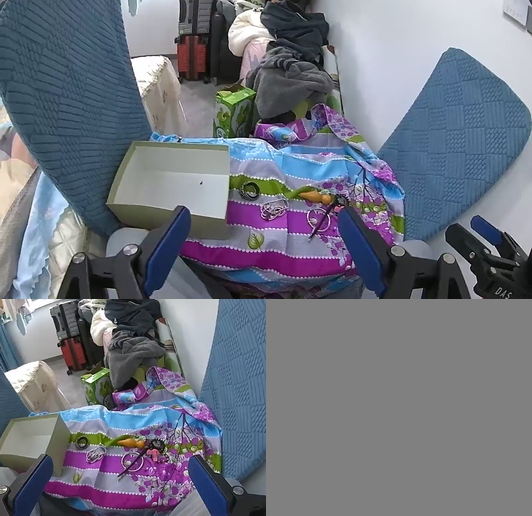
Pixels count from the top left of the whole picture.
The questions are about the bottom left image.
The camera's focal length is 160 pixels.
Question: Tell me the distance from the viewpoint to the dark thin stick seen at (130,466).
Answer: 16.7 in.

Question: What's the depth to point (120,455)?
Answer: 18.3 in.

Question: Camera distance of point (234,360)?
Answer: 13.3 in.

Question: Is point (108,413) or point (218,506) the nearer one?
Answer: Point (218,506).

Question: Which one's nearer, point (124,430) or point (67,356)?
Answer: Point (124,430).

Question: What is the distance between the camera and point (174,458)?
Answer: 17.5 in.

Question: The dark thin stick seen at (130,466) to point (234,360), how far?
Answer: 15.7 in.

